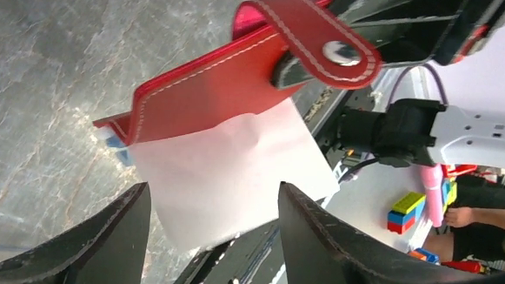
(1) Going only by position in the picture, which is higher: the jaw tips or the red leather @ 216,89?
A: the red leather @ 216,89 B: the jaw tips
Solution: A: the red leather @ 216,89
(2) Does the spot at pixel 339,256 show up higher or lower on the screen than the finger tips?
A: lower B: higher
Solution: A: lower
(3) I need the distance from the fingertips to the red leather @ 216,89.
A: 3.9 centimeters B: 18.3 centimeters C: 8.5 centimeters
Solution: A: 3.9 centimeters
